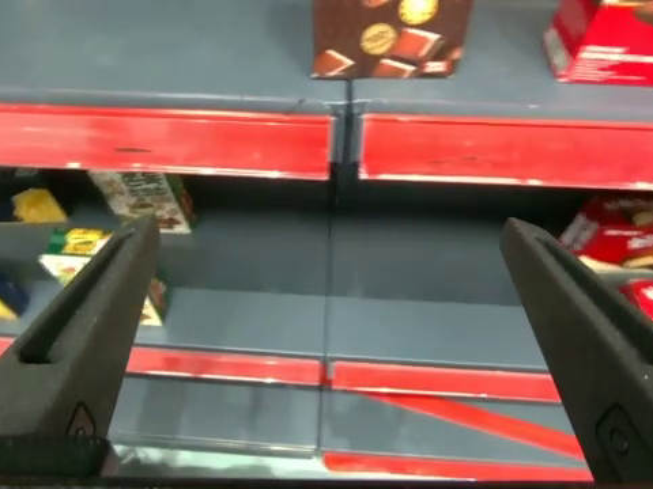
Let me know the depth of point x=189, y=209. 68.9 centimeters
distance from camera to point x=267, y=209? 75.3 centimeters
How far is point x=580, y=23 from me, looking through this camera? 27.7 centimeters
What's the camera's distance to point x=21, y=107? 26.8 centimeters
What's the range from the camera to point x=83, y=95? 27.0 centimeters
